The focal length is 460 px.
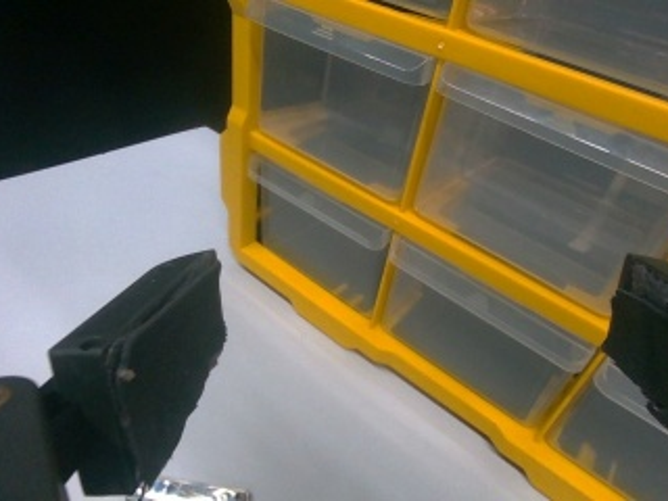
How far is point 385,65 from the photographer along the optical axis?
20.8 cm

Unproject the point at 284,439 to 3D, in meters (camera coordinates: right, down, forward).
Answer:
(-0.028, 0.110, 0.267)

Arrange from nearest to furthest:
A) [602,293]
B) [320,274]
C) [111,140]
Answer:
1. [602,293]
2. [320,274]
3. [111,140]

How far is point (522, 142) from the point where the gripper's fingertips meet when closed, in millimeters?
117

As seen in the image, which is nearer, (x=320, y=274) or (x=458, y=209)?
(x=458, y=209)

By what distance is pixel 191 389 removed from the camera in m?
0.082

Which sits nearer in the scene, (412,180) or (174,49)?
(412,180)

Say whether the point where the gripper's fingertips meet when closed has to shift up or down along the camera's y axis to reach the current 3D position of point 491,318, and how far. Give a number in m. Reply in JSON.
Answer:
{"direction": "down", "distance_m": 0.029}

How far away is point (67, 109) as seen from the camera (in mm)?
467

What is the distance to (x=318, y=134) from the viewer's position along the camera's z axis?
0.269m

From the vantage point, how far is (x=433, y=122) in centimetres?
21.6

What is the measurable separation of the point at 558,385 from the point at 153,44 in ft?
1.667

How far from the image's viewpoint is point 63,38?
443 mm

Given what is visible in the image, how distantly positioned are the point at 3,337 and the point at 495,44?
0.331 m

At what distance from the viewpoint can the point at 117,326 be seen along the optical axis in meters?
0.068

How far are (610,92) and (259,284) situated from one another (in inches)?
10.73

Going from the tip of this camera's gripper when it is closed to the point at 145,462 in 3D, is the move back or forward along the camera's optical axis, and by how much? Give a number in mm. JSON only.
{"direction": "back", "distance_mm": 42}

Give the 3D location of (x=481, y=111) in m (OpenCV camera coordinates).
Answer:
(0.064, -0.060, 0.191)

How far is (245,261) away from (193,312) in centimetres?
28.2

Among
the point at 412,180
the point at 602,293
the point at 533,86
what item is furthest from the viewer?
the point at 412,180

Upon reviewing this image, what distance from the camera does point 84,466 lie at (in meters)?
0.068

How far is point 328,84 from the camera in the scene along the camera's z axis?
0.814 ft

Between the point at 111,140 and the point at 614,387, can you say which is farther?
the point at 111,140

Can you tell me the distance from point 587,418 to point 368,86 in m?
0.207

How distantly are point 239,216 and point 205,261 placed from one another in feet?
0.855

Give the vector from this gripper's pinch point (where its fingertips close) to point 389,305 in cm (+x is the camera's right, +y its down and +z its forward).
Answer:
(1.9, 2.9, 18.1)

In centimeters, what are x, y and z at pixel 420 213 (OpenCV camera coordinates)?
(4.8, -2.0, 24.5)
